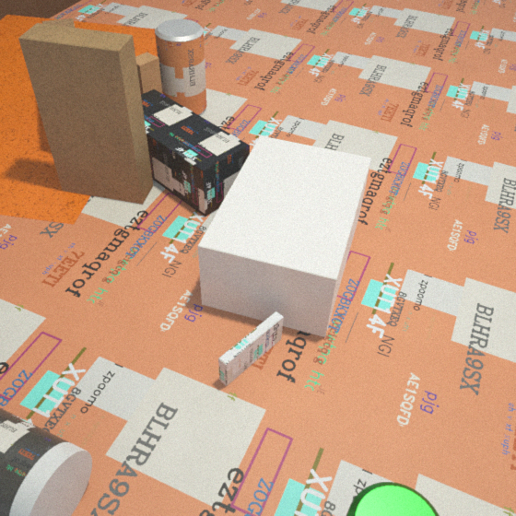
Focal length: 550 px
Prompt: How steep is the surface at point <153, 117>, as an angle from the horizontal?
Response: 0 degrees

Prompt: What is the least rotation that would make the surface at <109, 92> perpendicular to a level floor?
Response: 0 degrees

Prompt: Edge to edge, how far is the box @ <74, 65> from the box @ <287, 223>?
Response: 0.13 meters

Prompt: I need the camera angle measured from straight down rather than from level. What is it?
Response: 44 degrees

